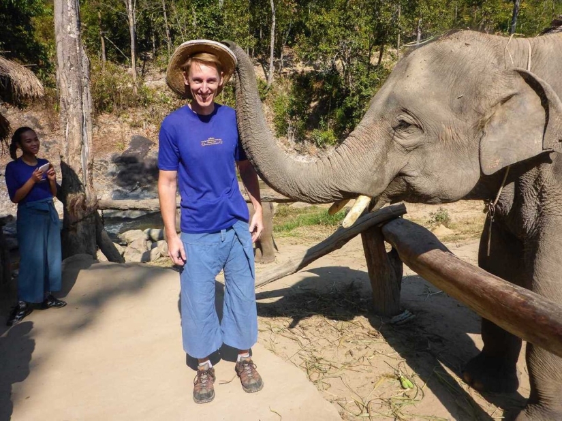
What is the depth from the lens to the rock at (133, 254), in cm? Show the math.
Edge pixels: (123, 254), (142, 254)
Physical size parallel to the image plane ≈ 35.1 cm
Apparent size = 142 − 123 = 19 px
Focal length ≈ 440 px
Distance from the camera = focal length × physical size / apparent size = 440 × 35.1 / 19 = 812.8 cm
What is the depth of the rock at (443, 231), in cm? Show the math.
Edge pixels: (432, 232), (453, 230)
Physical size parallel to the image plane ≈ 38.7 cm
Apparent size = √((453 − 432)² + (232 − 230)²) = 21 px
Distance from the camera = focal length × physical size / apparent size = 440 × 38.7 / 21 = 810.9 cm
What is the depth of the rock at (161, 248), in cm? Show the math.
Edge pixels: (162, 240), (163, 256)
Physical size parallel to the image plane ≈ 31.2 cm
Apparent size = √((163 − 162)² + (256 − 240)²) = 16 px
Distance from the camera = focal length × physical size / apparent size = 440 × 31.2 / 16 = 858.0 cm
